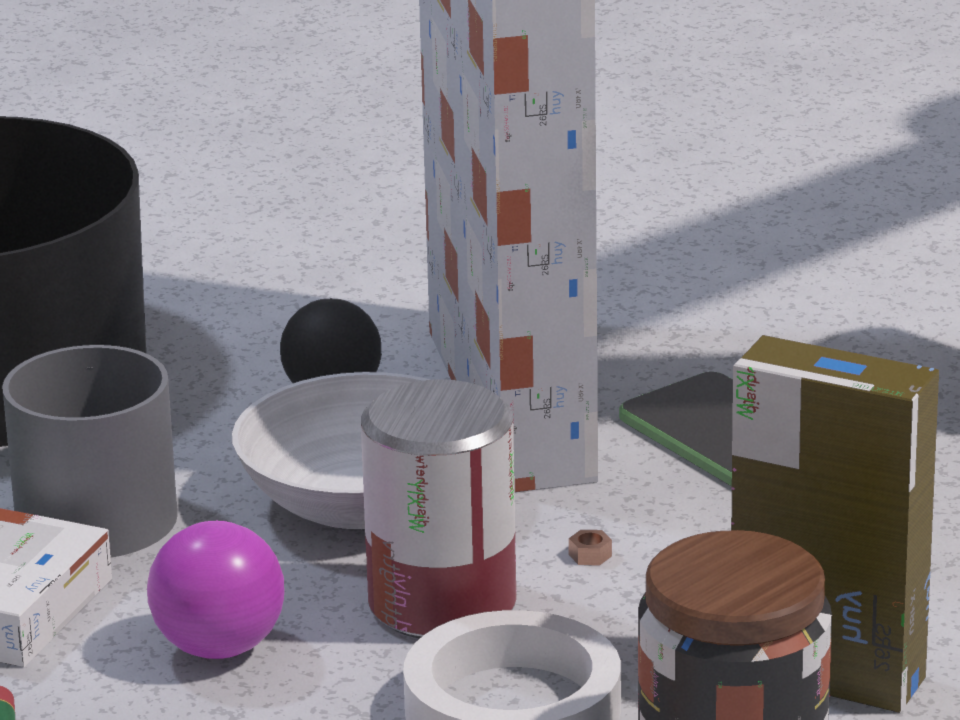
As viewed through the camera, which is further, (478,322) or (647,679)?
(478,322)

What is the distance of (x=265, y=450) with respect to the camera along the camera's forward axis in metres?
1.83

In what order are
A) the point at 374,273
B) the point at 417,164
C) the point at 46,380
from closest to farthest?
the point at 46,380, the point at 374,273, the point at 417,164

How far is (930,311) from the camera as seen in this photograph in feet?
6.60

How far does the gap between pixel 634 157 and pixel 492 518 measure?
593 millimetres

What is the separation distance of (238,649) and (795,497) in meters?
0.28

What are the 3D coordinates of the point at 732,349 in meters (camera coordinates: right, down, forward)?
(0.144, -0.006, 1.974)

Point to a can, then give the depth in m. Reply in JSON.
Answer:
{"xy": [438, 504], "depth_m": 1.658}

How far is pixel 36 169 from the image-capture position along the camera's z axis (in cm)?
201.4

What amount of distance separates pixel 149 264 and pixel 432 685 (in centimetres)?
55.1

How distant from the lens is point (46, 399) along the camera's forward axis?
5.955 ft

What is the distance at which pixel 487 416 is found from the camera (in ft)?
5.48

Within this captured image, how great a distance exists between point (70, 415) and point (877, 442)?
18.57 inches

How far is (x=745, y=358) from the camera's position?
159.5 centimetres

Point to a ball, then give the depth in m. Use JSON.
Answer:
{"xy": [329, 341], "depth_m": 1.893}

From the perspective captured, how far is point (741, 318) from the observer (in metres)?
2.01

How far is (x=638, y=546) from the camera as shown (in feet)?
5.83

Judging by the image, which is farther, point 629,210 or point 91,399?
point 629,210

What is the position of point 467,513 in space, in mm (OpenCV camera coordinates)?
(-6, 74, 1664)
